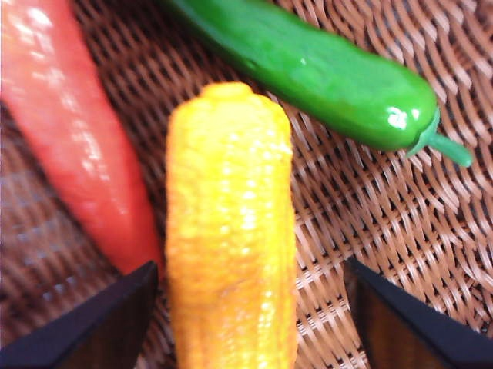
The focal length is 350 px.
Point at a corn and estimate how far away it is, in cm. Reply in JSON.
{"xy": [230, 231], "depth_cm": 11.0}
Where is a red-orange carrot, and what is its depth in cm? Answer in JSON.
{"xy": [69, 146], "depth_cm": 12.6}
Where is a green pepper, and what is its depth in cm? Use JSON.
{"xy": [323, 69], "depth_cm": 13.5}
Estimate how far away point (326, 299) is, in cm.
16.1
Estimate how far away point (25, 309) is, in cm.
14.6
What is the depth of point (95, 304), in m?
0.090
